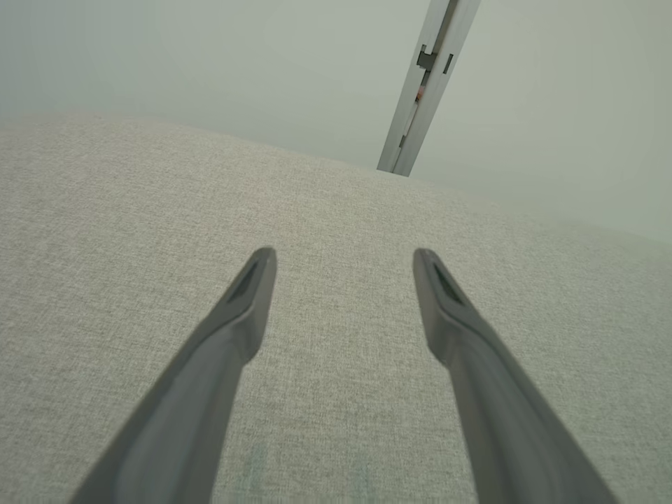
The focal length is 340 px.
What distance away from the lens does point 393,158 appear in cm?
71.9

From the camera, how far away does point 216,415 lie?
6.7 centimetres

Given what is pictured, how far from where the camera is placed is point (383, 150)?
70.3cm

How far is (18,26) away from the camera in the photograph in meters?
0.51

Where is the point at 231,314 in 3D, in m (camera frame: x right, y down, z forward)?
(-0.024, 0.014, 0.078)

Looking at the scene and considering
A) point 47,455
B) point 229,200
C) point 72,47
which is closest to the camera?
point 47,455

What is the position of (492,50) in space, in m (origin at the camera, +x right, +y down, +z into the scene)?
(0.284, -0.365, 0.593)

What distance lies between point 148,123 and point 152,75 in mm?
271

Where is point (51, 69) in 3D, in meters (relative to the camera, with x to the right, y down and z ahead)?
(-0.499, -0.320, 0.562)

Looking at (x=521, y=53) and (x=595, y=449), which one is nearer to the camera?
(x=595, y=449)

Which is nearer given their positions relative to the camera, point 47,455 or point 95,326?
point 47,455

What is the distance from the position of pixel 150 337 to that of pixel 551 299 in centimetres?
30.0

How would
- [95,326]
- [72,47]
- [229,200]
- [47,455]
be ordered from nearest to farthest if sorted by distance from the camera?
[47,455], [95,326], [229,200], [72,47]

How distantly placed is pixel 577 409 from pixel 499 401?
20.4 centimetres

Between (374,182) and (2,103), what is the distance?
716 mm

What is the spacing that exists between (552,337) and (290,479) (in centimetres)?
21.0

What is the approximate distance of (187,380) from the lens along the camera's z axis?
0.213ft

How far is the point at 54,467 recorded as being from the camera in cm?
13.3

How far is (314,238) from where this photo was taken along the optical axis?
0.908ft

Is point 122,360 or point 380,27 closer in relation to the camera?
point 122,360

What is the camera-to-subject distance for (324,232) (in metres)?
0.28

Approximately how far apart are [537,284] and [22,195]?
0.42m

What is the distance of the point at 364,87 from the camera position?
624 millimetres
